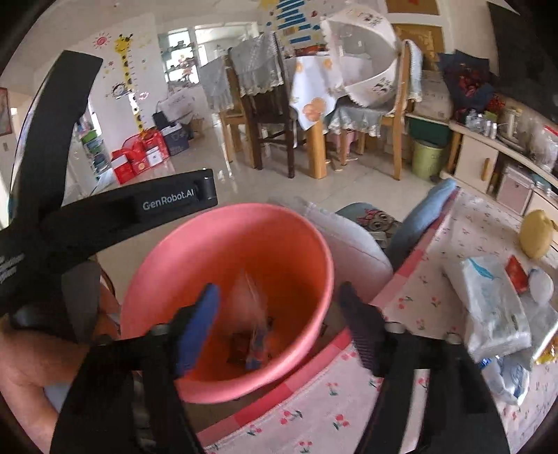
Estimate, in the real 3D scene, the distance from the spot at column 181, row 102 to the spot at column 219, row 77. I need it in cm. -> 164.2 centimetres
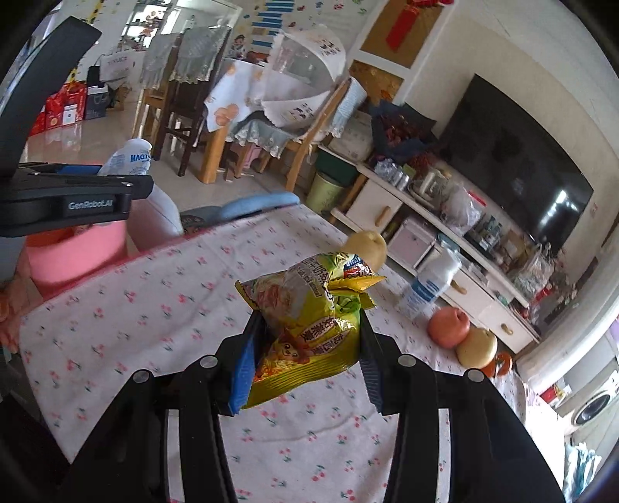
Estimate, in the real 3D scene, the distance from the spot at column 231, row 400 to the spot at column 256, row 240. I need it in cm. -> 32.2 centimetres
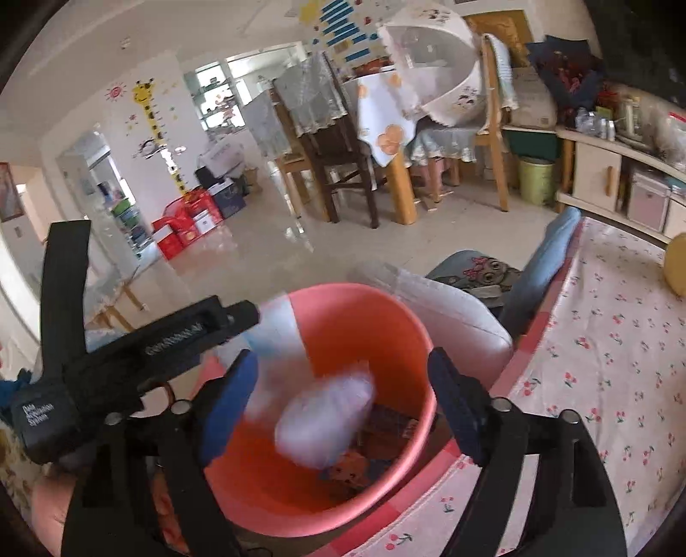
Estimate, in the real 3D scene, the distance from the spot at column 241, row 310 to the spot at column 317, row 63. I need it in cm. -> 111.5 centimetres
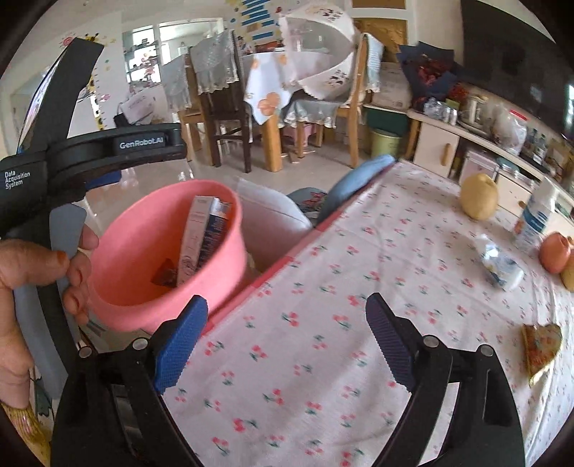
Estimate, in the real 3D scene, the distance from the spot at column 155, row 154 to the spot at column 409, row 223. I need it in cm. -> 30.8 centimetres
